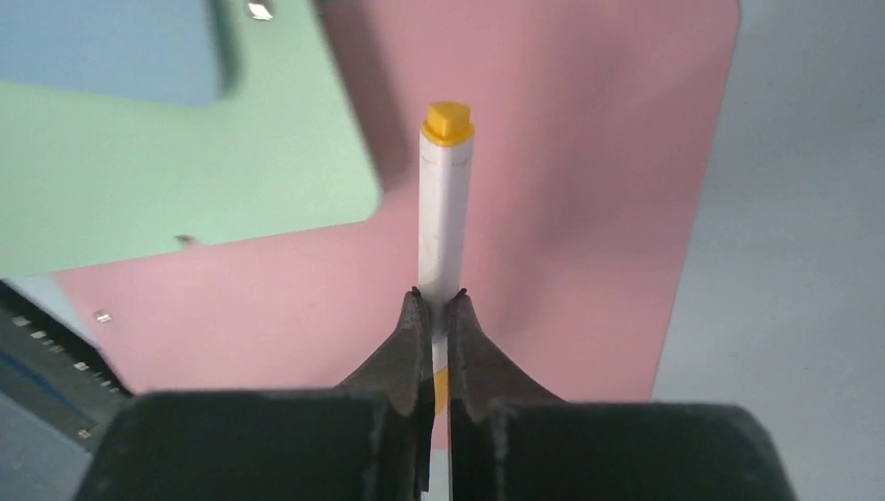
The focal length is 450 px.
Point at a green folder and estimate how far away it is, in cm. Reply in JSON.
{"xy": [130, 174], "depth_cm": 18.8}
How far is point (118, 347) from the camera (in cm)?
26.8
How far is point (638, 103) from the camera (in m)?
0.14
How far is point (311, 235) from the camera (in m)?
0.19
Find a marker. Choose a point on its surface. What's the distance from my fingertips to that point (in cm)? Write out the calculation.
Where the fingertips would meet: pixel (441, 301), depth ≈ 14.9 cm
Marker: pixel (447, 127), depth ≈ 10.1 cm
Forward = object depth − fingertip depth = 10.1 − 14.9 = -4.8 cm
Right of the fingertips ≈ 0.2 cm
Down from the fingertips ≈ -4.4 cm
Total distance = √(forward² + right² + down²) = √((-4.8)² + 0.2² + (-4.4)²) = 6.5 cm
